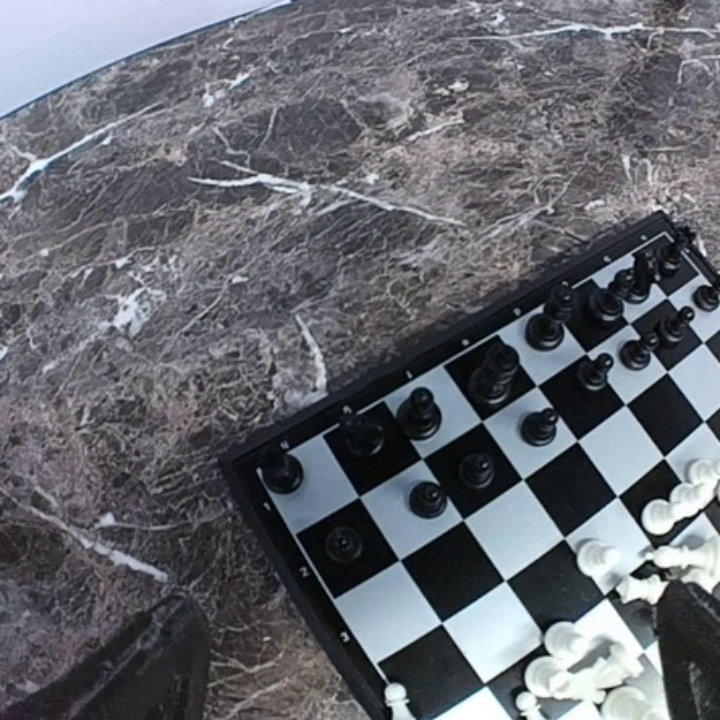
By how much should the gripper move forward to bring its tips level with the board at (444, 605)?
Roughly 8.2cm ahead of the tips.
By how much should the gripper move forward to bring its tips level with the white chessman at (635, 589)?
Roughly 8.1cm ahead of the tips.
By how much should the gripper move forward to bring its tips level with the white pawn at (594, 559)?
Roughly 9.3cm ahead of the tips.
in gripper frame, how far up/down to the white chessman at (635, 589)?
Move the gripper 9.3cm down.
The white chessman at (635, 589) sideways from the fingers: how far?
About 8.6cm to the right.
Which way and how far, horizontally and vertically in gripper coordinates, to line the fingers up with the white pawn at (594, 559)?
You'd move 6.9cm to the right and 8.5cm down.
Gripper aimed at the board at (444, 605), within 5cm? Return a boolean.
false
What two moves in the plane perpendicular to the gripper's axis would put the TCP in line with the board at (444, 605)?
It's 0.6cm to the right and 9.8cm down in the gripper's frame.
